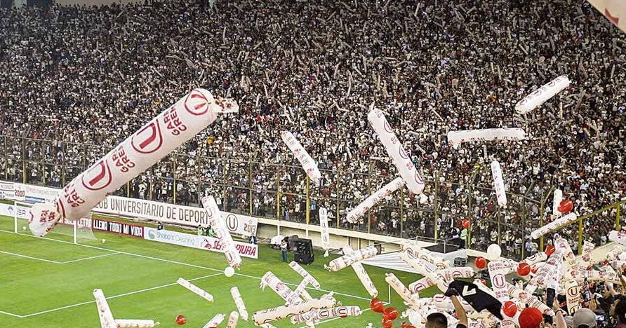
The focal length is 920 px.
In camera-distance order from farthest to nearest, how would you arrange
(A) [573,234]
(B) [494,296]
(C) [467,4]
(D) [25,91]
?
(D) [25,91]
(C) [467,4]
(A) [573,234]
(B) [494,296]

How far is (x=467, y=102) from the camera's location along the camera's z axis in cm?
3252

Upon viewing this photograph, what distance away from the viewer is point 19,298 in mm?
27563

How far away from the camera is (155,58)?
153ft

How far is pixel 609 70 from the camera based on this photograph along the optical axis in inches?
1252

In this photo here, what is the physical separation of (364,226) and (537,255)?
15.2 meters

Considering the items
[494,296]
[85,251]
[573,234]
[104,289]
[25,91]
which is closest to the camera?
[494,296]

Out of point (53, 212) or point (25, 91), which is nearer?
point (53, 212)

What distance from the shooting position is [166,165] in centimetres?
3609

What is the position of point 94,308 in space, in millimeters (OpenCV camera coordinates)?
(-6248, 4143, 26406)

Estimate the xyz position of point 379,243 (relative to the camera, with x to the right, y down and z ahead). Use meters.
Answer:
(2.15, 2.58, 29.77)

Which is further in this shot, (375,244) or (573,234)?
(375,244)

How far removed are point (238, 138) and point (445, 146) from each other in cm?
936

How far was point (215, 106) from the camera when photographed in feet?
33.6

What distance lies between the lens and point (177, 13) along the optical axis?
167 ft

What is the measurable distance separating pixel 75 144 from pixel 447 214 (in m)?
17.7

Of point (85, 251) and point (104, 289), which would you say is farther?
point (85, 251)

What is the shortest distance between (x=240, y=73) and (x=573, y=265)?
2933 centimetres

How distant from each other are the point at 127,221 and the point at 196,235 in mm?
4525

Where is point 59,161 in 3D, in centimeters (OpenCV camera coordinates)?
(-1090, -11, 3972)

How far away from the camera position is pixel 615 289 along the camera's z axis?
45.0 ft

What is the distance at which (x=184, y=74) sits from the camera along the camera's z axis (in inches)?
1725

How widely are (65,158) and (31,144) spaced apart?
2430mm
